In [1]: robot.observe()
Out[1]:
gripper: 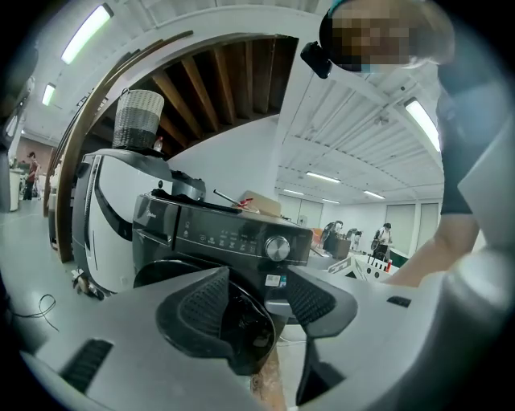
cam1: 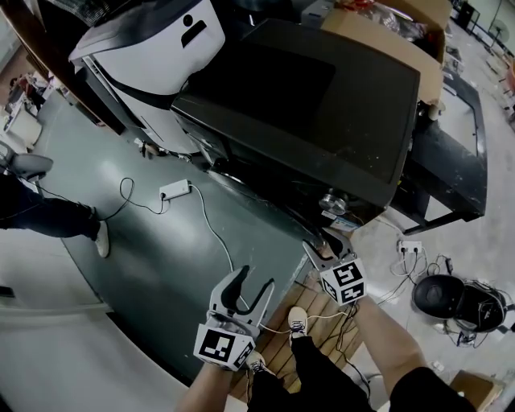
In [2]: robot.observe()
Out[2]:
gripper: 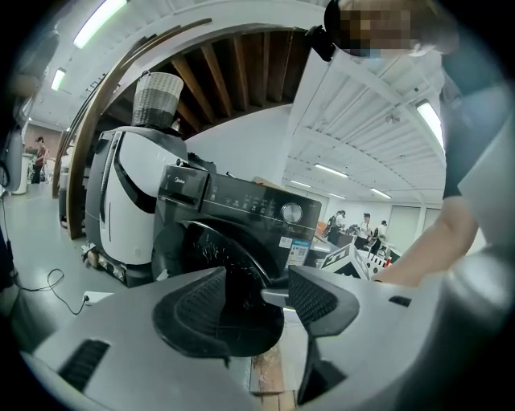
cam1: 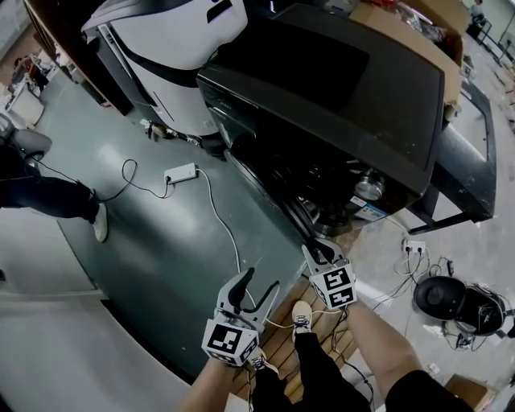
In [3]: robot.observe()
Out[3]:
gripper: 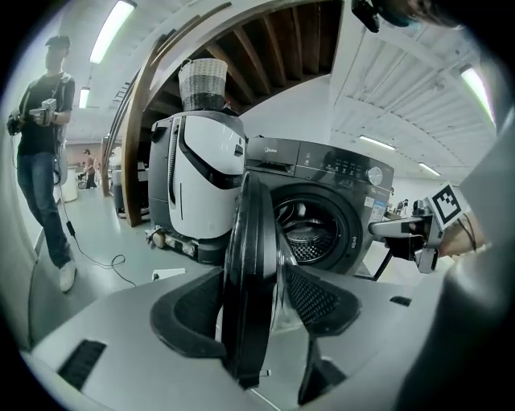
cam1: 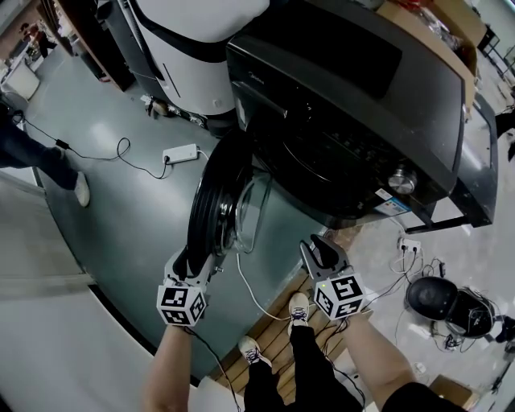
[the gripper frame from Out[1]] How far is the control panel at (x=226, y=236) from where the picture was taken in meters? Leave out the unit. 0.30
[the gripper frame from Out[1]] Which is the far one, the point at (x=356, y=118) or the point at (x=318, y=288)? point at (x=356, y=118)
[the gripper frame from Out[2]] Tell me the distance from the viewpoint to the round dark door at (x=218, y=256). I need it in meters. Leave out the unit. 0.26
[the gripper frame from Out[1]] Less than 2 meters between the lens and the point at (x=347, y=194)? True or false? False
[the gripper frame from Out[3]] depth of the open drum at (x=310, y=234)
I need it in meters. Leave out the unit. 0.49
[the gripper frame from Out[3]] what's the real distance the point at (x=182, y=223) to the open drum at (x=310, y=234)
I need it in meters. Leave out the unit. 0.76
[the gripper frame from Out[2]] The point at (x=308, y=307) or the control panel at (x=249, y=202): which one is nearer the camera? point at (x=308, y=307)
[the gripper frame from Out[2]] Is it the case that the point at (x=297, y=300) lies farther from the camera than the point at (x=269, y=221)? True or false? False
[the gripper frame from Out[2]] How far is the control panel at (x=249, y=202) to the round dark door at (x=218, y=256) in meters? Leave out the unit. 0.18
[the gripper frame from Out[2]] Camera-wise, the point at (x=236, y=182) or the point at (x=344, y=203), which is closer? point at (x=236, y=182)
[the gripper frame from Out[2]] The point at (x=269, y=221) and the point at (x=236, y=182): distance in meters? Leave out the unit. 0.16
